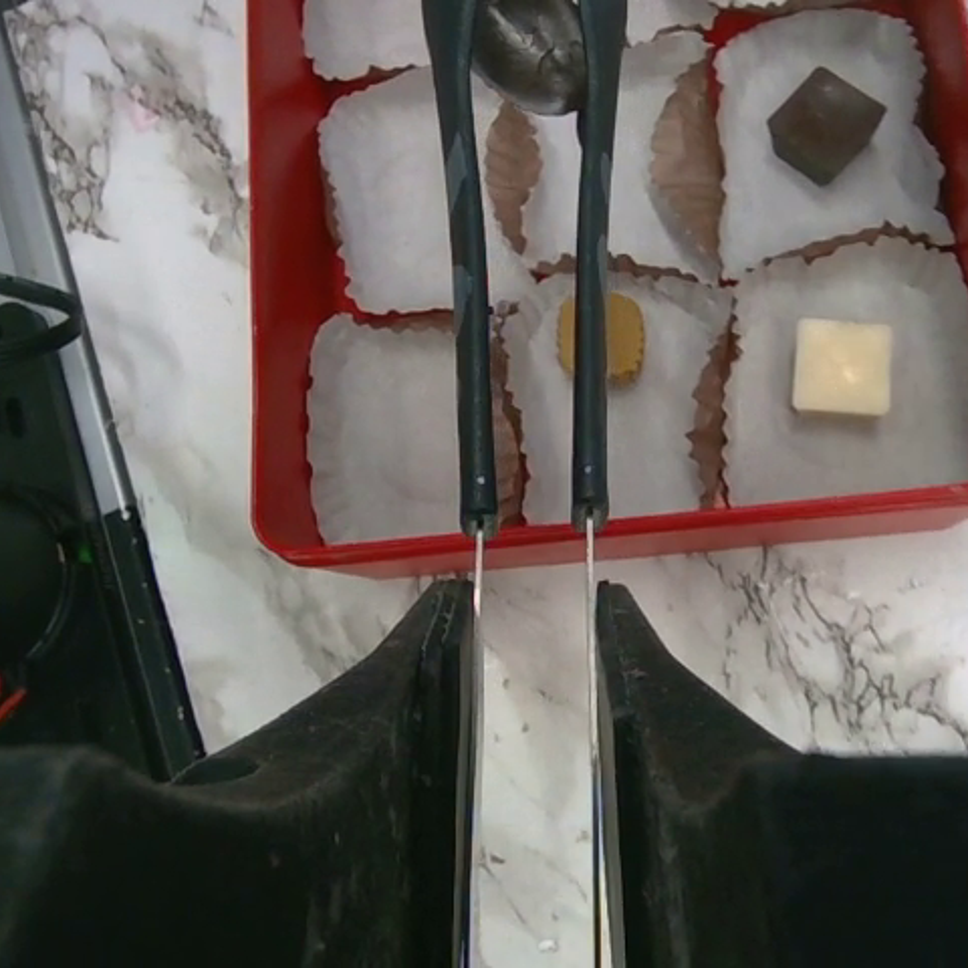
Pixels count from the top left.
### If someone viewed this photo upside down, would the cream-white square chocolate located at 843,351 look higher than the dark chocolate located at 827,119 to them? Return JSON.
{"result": "yes"}

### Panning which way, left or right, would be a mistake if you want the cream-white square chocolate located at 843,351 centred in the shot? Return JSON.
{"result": "left"}

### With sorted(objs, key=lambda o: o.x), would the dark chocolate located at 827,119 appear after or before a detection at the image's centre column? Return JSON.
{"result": "after"}

